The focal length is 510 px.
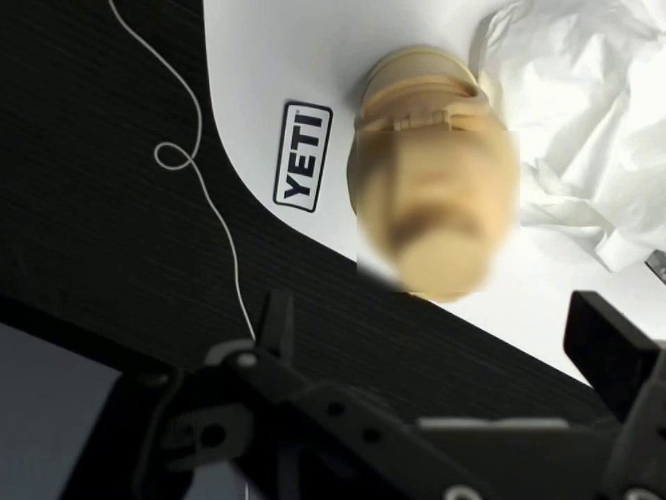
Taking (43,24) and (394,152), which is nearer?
(394,152)

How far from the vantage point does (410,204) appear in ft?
0.699

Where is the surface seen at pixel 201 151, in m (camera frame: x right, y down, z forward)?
(-0.313, -0.235, 1.212)

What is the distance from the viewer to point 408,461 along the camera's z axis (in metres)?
0.077

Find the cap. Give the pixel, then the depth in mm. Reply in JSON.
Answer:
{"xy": [444, 264], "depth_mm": 213}

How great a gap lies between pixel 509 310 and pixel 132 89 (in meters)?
0.973

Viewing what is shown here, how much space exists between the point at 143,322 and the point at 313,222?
1.154 m

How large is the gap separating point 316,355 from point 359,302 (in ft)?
0.771

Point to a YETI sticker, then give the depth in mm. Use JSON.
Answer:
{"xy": [304, 156], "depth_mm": 466}

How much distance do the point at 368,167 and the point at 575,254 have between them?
34.5 cm

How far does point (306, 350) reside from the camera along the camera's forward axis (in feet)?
4.949

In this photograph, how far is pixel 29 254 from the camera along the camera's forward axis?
140.2cm

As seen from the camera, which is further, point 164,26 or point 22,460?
point 22,460

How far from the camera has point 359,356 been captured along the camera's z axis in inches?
59.33

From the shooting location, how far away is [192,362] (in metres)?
1.559

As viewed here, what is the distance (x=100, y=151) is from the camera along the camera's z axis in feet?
4.024

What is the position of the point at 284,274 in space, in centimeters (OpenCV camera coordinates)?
(-13.1, 6.7, 138.0)

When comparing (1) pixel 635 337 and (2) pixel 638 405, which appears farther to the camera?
(1) pixel 635 337

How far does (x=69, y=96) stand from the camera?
1.166 metres
